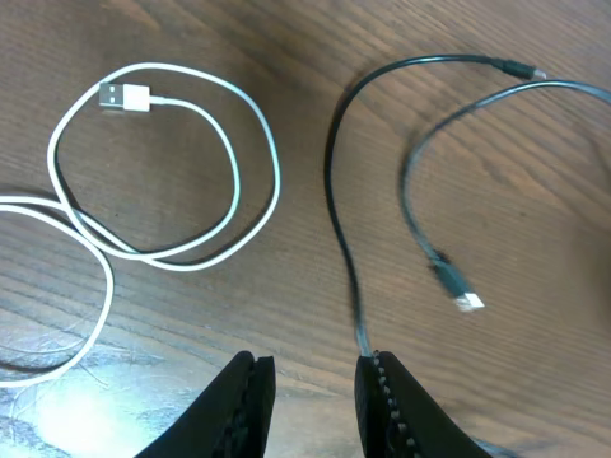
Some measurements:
Operator: Along the viewing direction, how far away is the surface at 322,359? Answer in mm.
Robot: Maybe 262 millimeters.
Operator: Give me the range from the camera to the surface at 200,400. Answer in mm.
Robot: Somewhere near 71 millimeters.
Operator: If I'm looking through this camera, how far away is the surface at 393,374? Answer in mm.
Robot: Depth: 82 millimeters.
